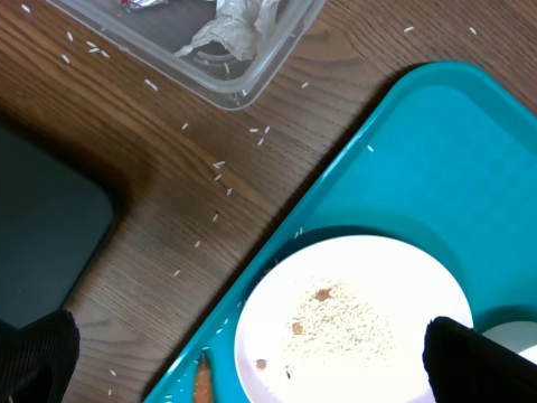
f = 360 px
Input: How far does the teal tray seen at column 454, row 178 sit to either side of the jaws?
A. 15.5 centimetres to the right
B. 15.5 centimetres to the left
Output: A. 15.5 centimetres to the right
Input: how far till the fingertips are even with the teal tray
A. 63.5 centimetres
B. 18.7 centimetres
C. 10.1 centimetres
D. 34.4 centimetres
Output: B. 18.7 centimetres
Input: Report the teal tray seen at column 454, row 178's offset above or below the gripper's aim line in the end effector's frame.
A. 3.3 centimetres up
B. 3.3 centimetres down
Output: B. 3.3 centimetres down
